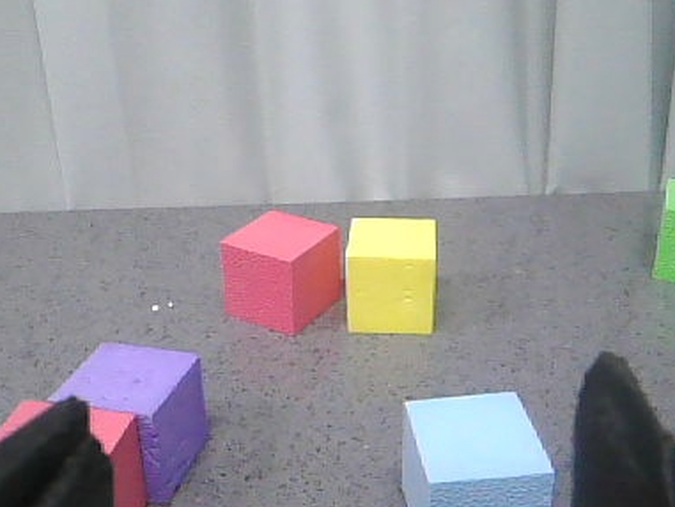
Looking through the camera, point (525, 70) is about 76.4 centimeters away.
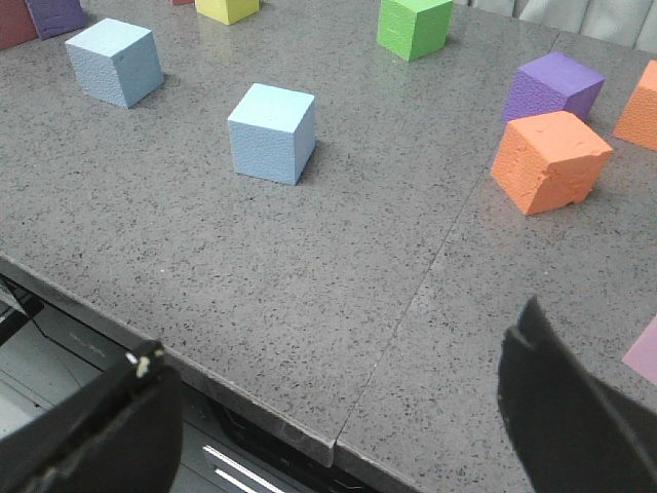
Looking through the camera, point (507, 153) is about 44.6 centimeters away.
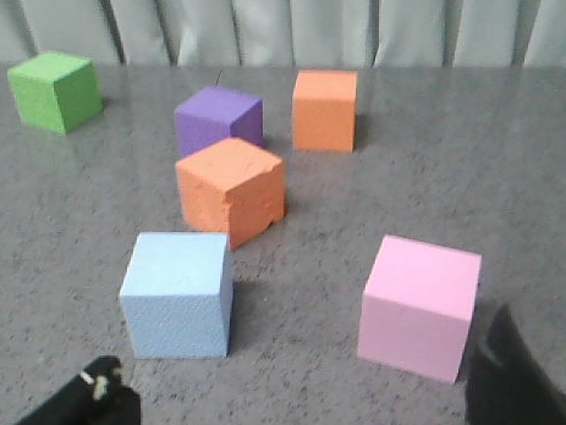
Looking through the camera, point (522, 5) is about 73.6 centimeters away.
